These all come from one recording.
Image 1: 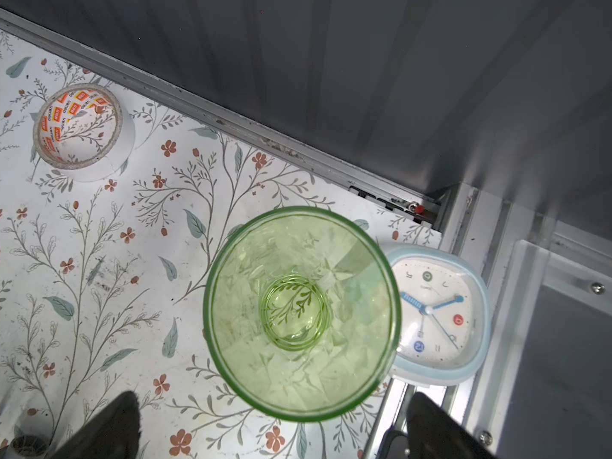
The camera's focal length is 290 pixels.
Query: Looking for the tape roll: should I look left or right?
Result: left
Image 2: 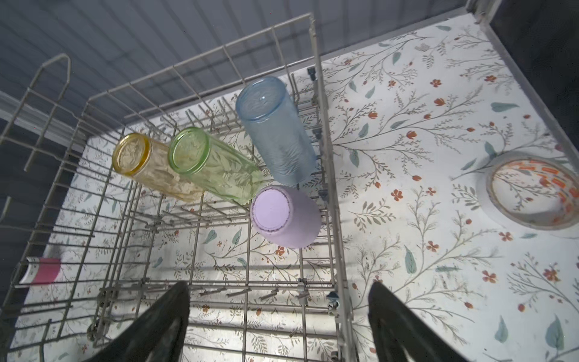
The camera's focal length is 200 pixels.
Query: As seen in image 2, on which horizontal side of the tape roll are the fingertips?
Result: left
